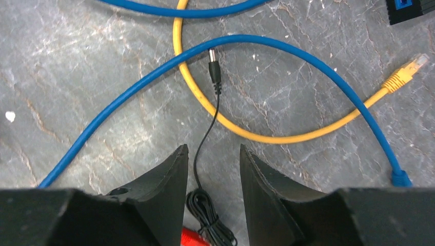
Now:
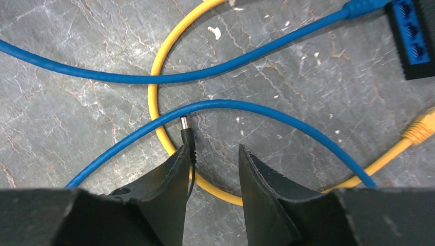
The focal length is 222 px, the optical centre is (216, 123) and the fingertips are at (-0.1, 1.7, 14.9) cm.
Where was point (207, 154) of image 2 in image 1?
[226, 88]
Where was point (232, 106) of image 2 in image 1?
[253, 41]
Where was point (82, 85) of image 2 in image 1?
[107, 19]
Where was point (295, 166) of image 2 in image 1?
[301, 100]
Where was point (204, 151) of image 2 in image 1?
[224, 85]
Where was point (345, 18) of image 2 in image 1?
out of view
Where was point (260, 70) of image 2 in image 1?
[274, 12]
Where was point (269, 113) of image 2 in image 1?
[284, 46]
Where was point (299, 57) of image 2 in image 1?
[307, 1]
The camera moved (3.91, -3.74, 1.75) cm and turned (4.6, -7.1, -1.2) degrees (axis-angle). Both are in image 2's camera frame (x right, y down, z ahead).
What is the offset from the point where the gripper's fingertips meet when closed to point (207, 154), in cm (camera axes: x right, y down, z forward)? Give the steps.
In image 1: (226, 88)
Lens distortion: small
Corrected for the turn = (226, 88) rotated by (-4.6, 7.1, 1.2) degrees = (254, 106)
Disparity in y = 106 - 154 = -48 px
Pixels from centre = 106 - 123 = -17 px
Depth = (focal length * move down - pixels from centre * move ahead) / disparity = (222 * (-3.74) - (-17) * 1.75) / (-48) = (-830.28 - (-29.75)) / (-48) = -800.53 / (-48) = 16.7 cm
Right of the camera = (x - centre x) * depth / focal length = (207 - 216) * 16.7 / 222 = -0.7 cm
Down from the camera = (y - centre y) * depth / focal length = (154 - 123) * 16.7 / 222 = 2.3 cm
From the fingertips = (right, down, depth) - fingertips = (-0.7, 2.3, 16.7) - (-0.1, 1.7, 14.9) = (-0.6, 0.6, 1.8) cm
Between the fingers? maybe
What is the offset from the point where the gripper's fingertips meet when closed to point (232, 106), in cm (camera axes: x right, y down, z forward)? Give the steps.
In image 1: (253, 41)
Lens distortion: small
Corrected for the turn = (253, 41) rotated by (-4.6, 7.1, 1.2) degrees = (282, 60)
Disparity in x = 282 - 232 = 50 px
Pixels from centre = 282 - 216 = 66 px
Depth = (focal length * move right - pixels from centre * move ahead) / disparity = (222 * 3.91 - 66 * 1.75) / 50 = (868.02 - 115.5) / 50 = 752.52 / 50 = 15.1 cm
Right of the camera = (x - centre x) * depth / focal length = (232 - 216) * 15.1 / 222 = 1.1 cm
Down from the camera = (y - centre y) * depth / focal length = (106 - 123) * 15.1 / 222 = -1.2 cm
From the fingertips = (right, down, depth) - fingertips = (1.1, -1.2, 15.1) - (-0.1, 1.7, 14.9) = (1.2, -2.9, 0.2) cm
Between the fingers? no
